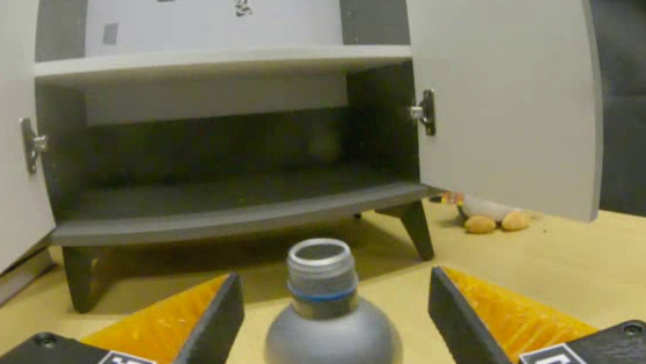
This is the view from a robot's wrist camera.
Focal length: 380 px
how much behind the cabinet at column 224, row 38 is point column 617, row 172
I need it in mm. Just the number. 285
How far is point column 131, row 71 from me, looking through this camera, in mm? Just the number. 340
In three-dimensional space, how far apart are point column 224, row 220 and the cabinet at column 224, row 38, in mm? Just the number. 393
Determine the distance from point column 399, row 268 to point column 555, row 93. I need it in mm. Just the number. 341
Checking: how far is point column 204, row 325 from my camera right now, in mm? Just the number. 116
